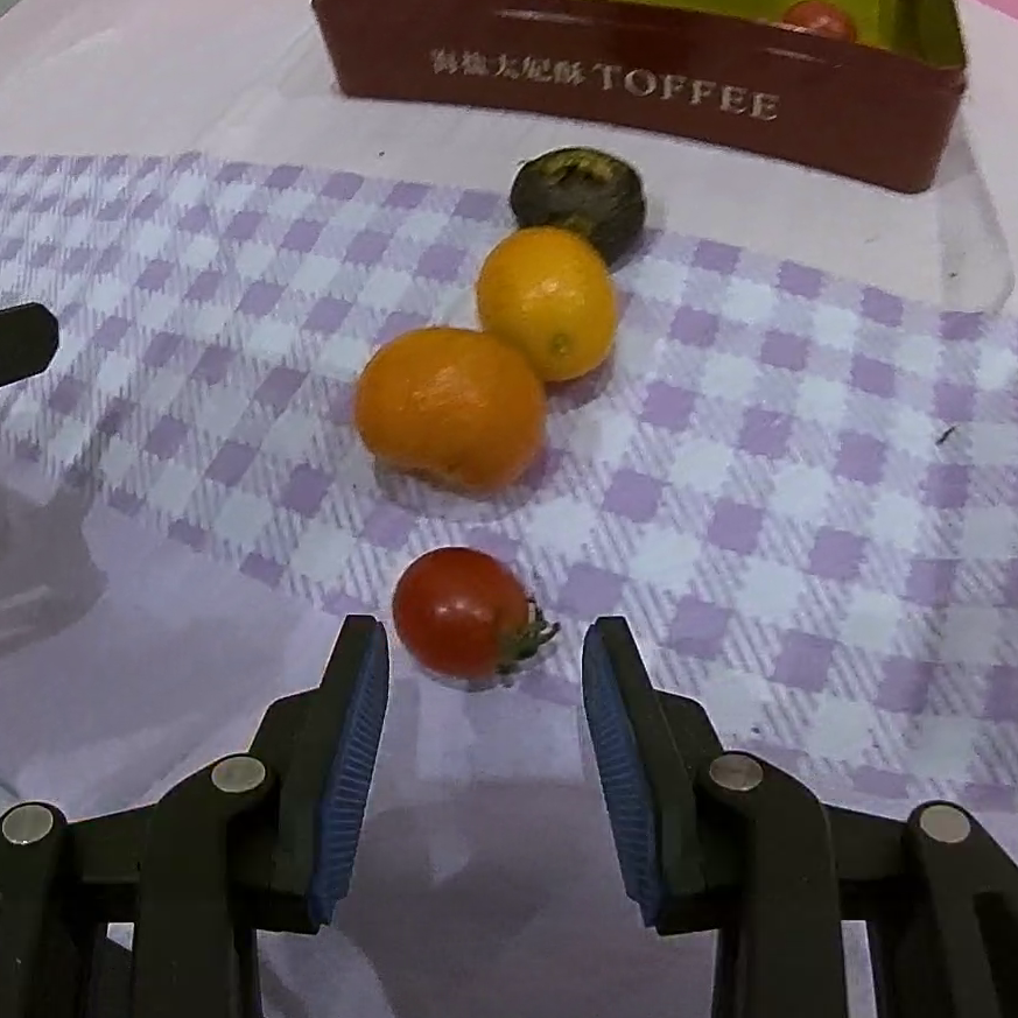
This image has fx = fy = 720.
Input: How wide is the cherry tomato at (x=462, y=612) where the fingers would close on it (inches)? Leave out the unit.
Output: 1
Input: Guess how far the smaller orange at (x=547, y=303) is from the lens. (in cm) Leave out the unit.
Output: 16
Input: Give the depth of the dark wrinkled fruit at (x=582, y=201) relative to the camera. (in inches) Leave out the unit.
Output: 7
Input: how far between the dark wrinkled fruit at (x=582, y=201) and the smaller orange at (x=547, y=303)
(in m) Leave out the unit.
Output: 0.04
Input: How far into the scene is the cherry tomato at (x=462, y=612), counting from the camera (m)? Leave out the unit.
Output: 0.14
